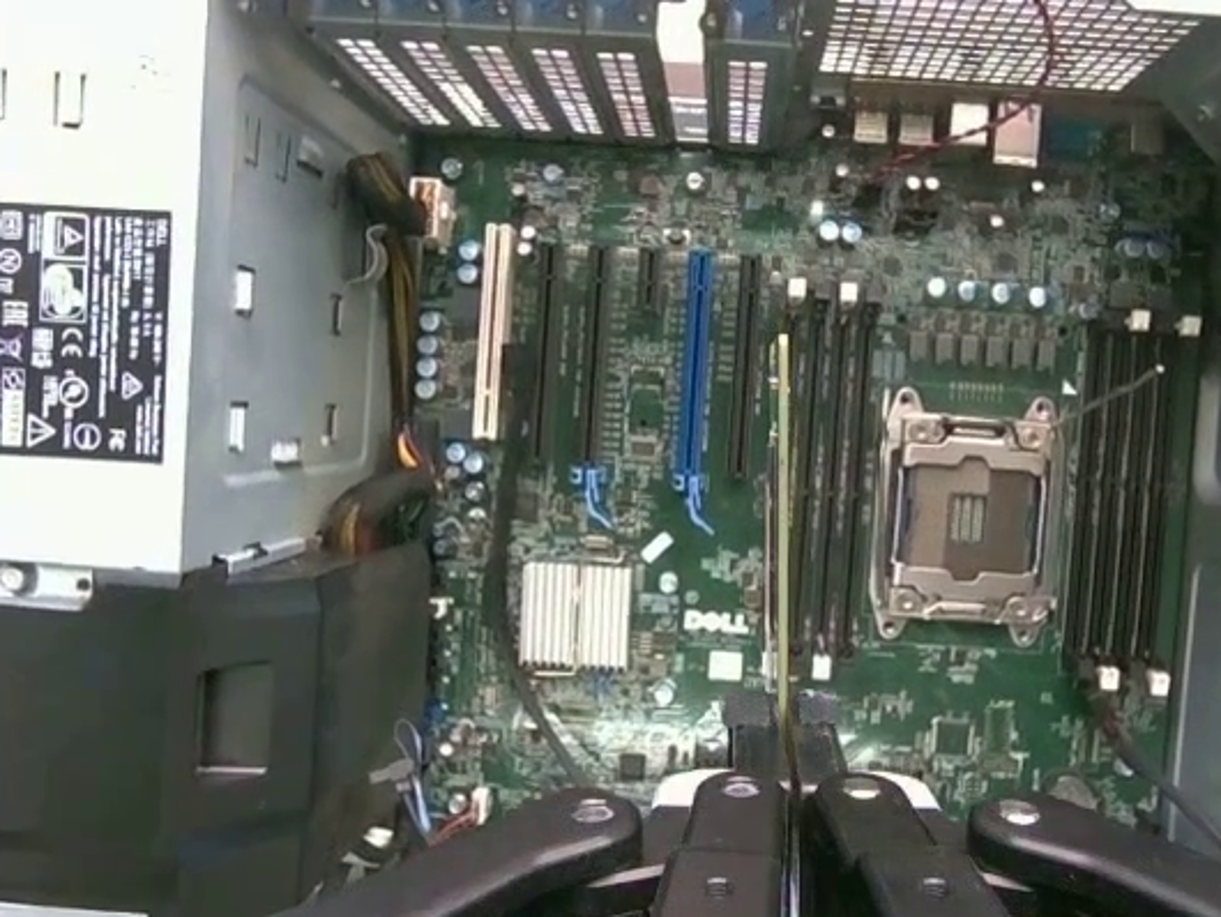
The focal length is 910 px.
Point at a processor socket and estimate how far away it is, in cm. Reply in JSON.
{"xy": [968, 494], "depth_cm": 37.1}
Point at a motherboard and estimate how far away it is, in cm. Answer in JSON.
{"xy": [927, 367], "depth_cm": 37.2}
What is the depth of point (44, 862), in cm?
23.7
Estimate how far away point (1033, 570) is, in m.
0.372
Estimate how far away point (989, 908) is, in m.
0.081
